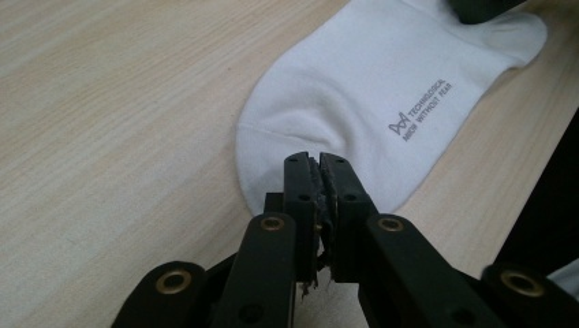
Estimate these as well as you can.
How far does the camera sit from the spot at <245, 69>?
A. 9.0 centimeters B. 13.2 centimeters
B

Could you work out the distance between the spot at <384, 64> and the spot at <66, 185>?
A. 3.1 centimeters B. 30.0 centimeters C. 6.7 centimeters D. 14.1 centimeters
D

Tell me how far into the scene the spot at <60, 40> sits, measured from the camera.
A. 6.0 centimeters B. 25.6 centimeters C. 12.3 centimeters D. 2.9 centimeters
C

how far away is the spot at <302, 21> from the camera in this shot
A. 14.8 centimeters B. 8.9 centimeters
A

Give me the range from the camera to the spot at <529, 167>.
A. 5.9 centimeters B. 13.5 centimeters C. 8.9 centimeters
B

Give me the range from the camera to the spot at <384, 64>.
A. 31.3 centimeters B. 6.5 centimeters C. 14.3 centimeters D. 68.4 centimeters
C

